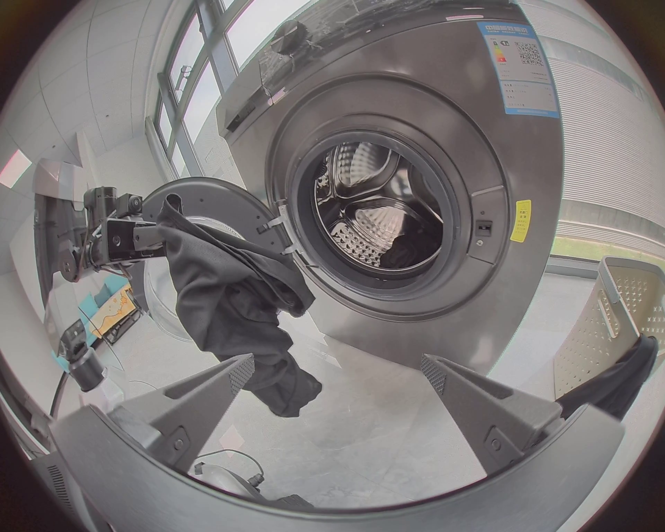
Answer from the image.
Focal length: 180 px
Work out how far the surface at x=382, y=346 is from the camera's viewpoint. (Unit: inches) Round it. Answer in a sentence.

From the lens, the surface at x=382, y=346 is about 19 in away.

Work out how far the surface at x=366, y=389 is from the camera's viewpoint. (Unit: inches) Round it. Answer in a sentence.

From the lens, the surface at x=366, y=389 is about 19 in away.

Work out how far the drum near x=360, y=174 is from the camera's viewpoint. (Unit: inches) Round it. Answer in a sentence.

From the lens, the drum near x=360, y=174 is about 21 in away.

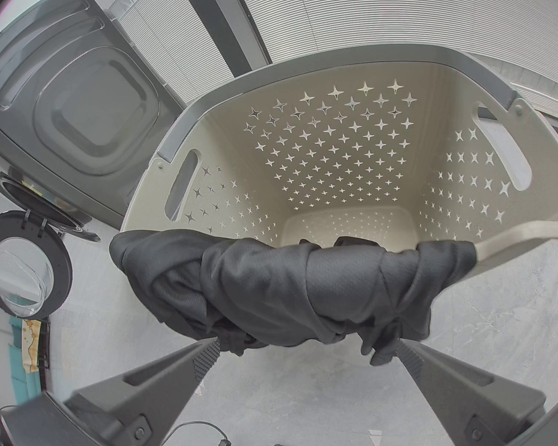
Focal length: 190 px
Work out how far the surface at x=157, y=127 is from the camera's viewpoint. (Unit: inches) Round it. Answer in a sentence.

From the lens, the surface at x=157, y=127 is about 17 in away.

Work out how far the surface at x=387, y=352 is from the camera's viewpoint. (Unit: inches) Round it. Answer in a sentence.

From the lens, the surface at x=387, y=352 is about 5 in away.

Work out how far the surface at x=198, y=159 is from the camera's viewpoint. (Unit: inches) Round it. Answer in a sentence.

From the lens, the surface at x=198, y=159 is about 11 in away.

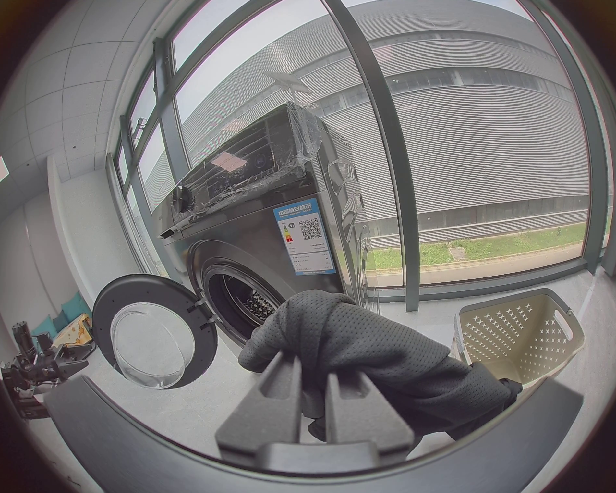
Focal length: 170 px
Work out how far the surface at x=453, y=159 is from the camera's viewpoint. (Unit: inches) Round it. Answer in a sentence.

From the lens, the surface at x=453, y=159 is about 21 in away.

Work out how far the surface at x=170, y=250 is from the camera's viewpoint. (Unit: inches) Round it. Answer in a sentence.

From the lens, the surface at x=170, y=250 is about 18 in away.

Work out how far the surface at x=242, y=201 is from the camera's viewpoint. (Unit: inches) Round it. Answer in a sentence.

From the lens, the surface at x=242, y=201 is about 10 in away.

